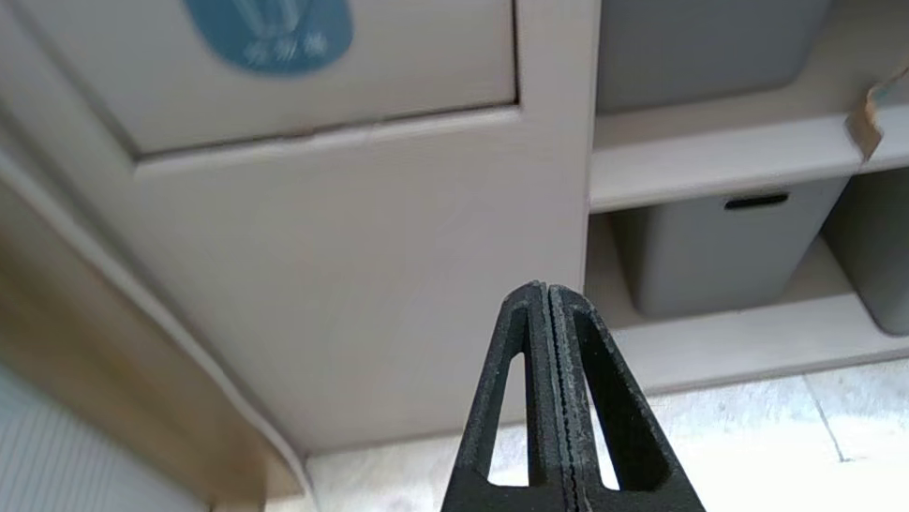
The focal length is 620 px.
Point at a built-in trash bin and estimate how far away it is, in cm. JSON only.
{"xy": [419, 51], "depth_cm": 42.8}
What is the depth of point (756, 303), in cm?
96.0
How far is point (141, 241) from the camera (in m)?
0.53
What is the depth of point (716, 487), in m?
0.87
